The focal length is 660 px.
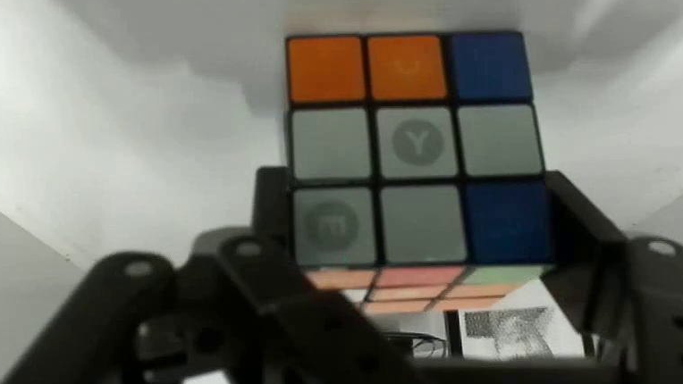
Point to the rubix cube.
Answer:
(417, 141)

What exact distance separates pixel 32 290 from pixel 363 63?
209 millimetres

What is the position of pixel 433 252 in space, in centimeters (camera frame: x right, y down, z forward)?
(1.9, 1.3, 14.3)

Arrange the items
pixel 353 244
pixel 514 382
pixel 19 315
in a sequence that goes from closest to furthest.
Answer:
pixel 514 382 < pixel 353 244 < pixel 19 315

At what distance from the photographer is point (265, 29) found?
0.15 meters

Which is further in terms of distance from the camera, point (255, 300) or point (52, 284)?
point (52, 284)

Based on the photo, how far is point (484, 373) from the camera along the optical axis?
9.4 cm

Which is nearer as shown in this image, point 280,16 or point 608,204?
point 280,16

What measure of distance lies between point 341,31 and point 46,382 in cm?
10.0

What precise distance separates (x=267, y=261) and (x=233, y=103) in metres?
0.07

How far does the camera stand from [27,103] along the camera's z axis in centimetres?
17.1

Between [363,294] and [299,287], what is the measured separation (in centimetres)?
5.7

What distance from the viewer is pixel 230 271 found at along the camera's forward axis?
4.44 inches

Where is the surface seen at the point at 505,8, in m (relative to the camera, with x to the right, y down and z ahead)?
(0.036, -0.041, 0.148)

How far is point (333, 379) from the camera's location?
81 millimetres

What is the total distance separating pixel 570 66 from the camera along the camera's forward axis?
0.570 feet

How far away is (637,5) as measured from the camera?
151 millimetres

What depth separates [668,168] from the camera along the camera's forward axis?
9.73 inches
